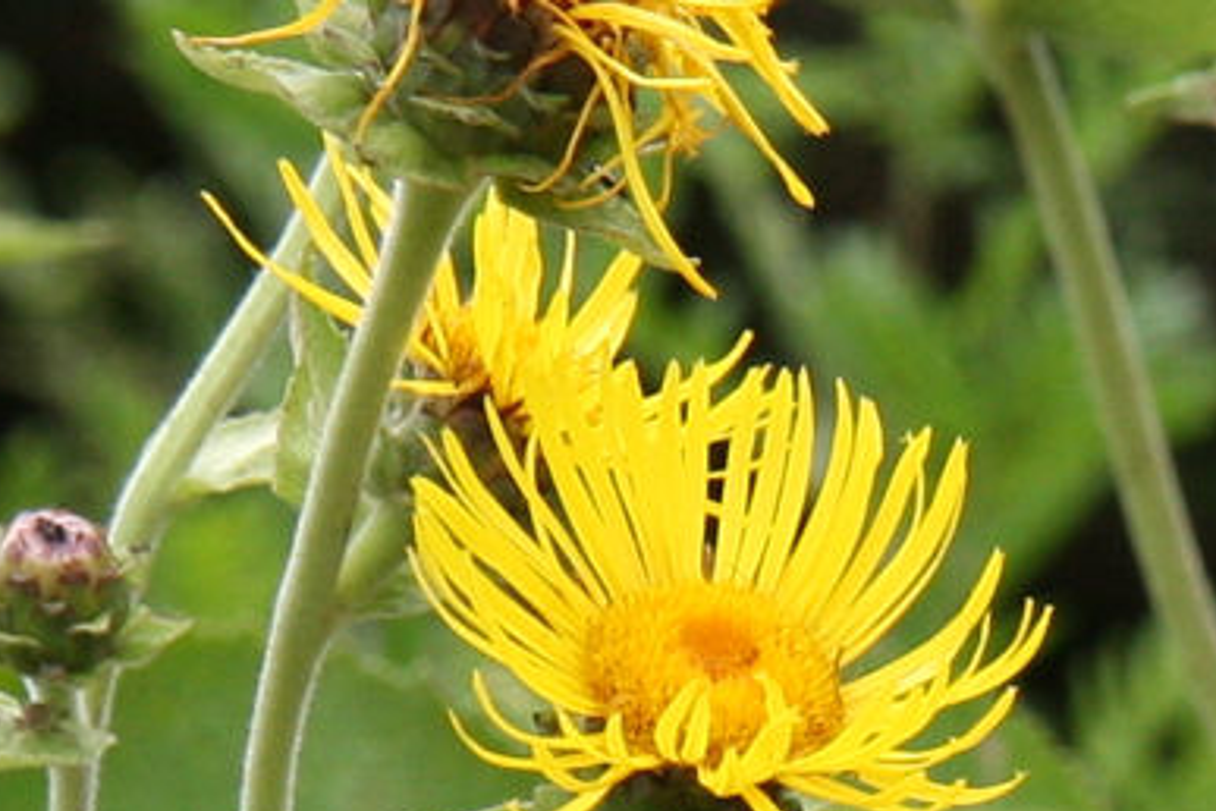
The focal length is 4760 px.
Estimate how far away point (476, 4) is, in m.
0.51
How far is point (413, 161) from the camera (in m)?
0.50
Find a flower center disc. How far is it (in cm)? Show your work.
Location: (711, 661)
Edges: (589, 639), (840, 693)
Span in the image = √((840 − 589)² + (693 − 639)²) = 257 px
Real span ≈ 2.9 cm
Distance = focal length × real span ÷ span in the image = 4760 × 2.9 ÷ 257 = 53.7 cm
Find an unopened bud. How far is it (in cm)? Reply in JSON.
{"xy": [42, 595], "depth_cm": 53.4}
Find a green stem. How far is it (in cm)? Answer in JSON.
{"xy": [315, 614], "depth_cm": 53.2}
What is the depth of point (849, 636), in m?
0.56
